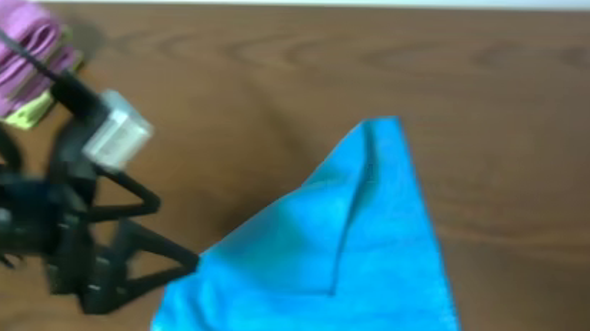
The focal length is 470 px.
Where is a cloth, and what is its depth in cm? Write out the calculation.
Pixel: (310, 307)
Edges: (158, 312), (433, 238)
Apparent span = √((433 - 158)² + (312 - 238)²) = 285 px
Physical span ≈ 29.1 cm
Depth = focal length · physical span / apparent span = 470 · 29.1 / 285 = 48.0 cm
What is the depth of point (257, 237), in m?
0.49
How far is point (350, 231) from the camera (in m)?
0.49
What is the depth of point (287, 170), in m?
0.55
